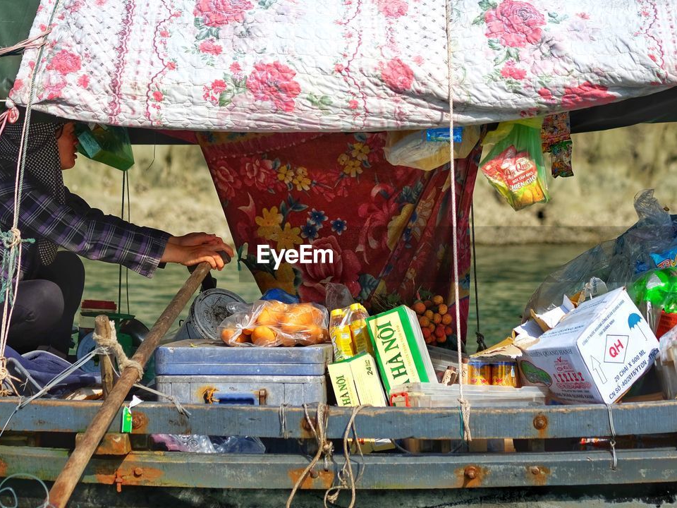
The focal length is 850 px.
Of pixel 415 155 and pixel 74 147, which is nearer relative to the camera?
pixel 415 155

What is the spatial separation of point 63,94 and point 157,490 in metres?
1.42

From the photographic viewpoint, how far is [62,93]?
119 inches

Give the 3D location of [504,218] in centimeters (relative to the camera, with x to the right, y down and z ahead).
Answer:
(354, -76, 1793)

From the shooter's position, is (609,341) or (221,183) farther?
(221,183)

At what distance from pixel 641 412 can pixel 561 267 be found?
150cm

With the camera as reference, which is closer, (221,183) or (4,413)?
(4,413)

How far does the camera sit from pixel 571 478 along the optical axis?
276 centimetres

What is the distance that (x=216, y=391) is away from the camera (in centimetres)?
313

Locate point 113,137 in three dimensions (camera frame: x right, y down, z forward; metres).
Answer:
(-1.03, -0.53, 3.92)

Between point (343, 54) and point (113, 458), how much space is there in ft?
5.25

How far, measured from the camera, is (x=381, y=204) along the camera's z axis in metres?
4.05

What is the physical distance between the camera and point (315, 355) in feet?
10.1

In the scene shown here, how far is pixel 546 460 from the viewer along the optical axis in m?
2.78

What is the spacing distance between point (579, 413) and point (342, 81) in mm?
1368

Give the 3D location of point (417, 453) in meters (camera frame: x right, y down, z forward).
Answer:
(0.27, 0.69, 2.95)

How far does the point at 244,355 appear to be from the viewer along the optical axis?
312 centimetres

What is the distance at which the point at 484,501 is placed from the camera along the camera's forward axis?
9.37 feet

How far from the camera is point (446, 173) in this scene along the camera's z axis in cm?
386

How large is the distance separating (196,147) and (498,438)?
626 inches

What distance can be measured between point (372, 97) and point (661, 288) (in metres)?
1.31
